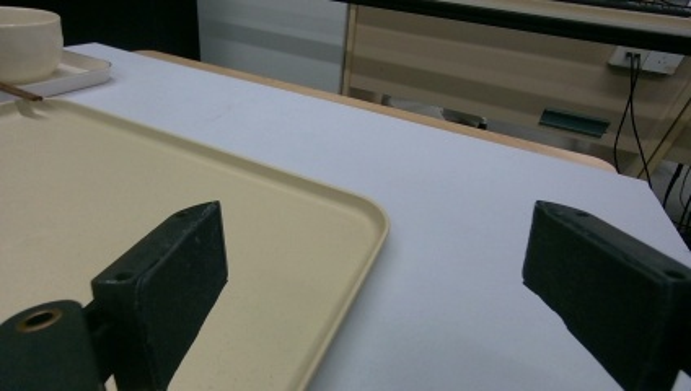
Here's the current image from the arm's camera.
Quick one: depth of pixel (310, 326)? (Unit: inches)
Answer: ~7 in
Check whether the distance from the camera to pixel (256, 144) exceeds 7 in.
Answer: yes
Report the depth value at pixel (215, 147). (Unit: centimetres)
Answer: ~30 cm
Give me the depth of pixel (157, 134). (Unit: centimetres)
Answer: ~32 cm
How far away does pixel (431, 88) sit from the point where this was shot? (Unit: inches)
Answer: ~56 in
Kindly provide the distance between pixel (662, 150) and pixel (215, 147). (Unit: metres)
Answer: ~1.51 m
